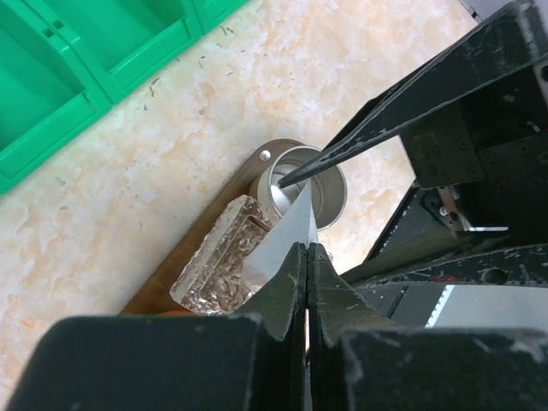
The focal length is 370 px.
What's the as-the-crow-flies distance from the spot at pixel (181,302) to the spot at pixel (268,185)?
Options: 7.8 cm | 5.3 cm | 11.5 cm | 3.6 cm
-> 11.5 cm
What's the range from the camera to the spot at pixel (181,302)?
Options: 20.3 cm | 28.9 cm
-> 28.9 cm
How far would I have to move to get from the spot at pixel (319,25) to the spot at pixel (292,262) in a straight line?
Options: 22.9 cm | 44.9 cm
-> 44.9 cm
how far is the spot at pixel (520,79) from the spot at pixel (31,134) in real life
Options: 35.0 cm | 21.9 cm
-> 35.0 cm
Please report the distance between the lens and the spot at pixel (31,134).
Options: 15.2 cm | 32.2 cm
-> 32.2 cm
Give the depth of the spot at pixel (268,185) relative to the camera.
Options: 18.8 cm | 52.4 cm | 31.4 cm
-> 31.4 cm
What is the depth value of the spot at pixel (523,346)?
Options: 1.8 cm | 3.0 cm | 1.0 cm | 0.6 cm
-> 3.0 cm
